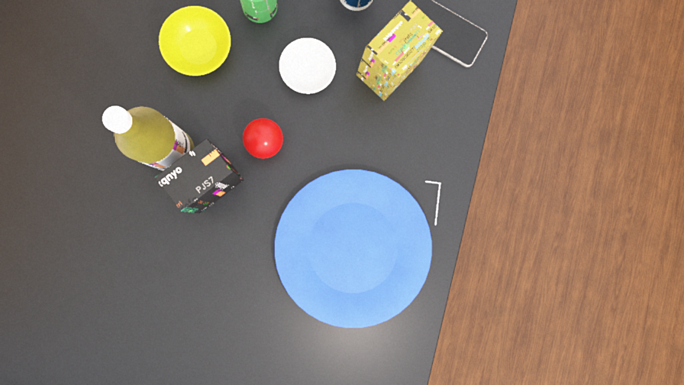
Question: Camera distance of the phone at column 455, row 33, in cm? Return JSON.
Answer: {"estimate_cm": 103.5}

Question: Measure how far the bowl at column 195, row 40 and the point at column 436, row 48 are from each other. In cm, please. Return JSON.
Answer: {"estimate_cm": 42.2}

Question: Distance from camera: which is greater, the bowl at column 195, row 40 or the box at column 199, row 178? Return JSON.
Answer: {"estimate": "bowl"}

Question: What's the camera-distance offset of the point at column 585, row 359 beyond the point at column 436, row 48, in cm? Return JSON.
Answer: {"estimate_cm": 86.7}

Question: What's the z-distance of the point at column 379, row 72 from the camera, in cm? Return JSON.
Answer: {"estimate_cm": 91.7}

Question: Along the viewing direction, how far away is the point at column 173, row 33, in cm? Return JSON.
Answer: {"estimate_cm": 99.7}

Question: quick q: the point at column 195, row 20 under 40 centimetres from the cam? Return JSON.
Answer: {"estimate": false}

